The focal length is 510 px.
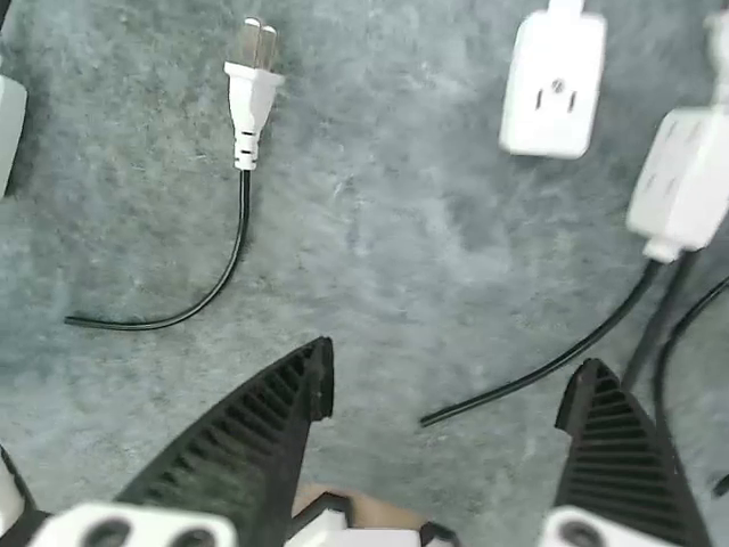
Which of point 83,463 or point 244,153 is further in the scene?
point 83,463

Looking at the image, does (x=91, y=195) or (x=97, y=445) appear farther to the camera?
(x=97, y=445)

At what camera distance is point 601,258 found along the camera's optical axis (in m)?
0.22

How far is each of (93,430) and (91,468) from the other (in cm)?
2.1

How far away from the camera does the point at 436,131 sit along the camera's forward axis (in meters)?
0.21

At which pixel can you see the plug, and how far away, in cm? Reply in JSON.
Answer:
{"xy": [248, 96], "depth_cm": 18.7}

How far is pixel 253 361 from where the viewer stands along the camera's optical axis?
9.11 inches

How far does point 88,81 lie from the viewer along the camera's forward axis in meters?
0.21

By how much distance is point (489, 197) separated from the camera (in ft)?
0.70

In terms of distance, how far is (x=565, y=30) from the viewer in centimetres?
18.2

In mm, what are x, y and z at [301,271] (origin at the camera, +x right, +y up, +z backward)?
(-32, 1, -221)

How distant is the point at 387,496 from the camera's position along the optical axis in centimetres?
24.5

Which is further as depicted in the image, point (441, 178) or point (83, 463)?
point (83, 463)

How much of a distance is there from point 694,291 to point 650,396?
50 mm

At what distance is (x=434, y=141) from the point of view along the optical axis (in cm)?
20.8

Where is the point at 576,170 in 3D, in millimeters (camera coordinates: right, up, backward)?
(82, 42, -210)

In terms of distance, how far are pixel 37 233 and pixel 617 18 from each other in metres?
0.25

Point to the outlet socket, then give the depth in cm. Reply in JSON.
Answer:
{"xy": [555, 92], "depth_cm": 18.6}
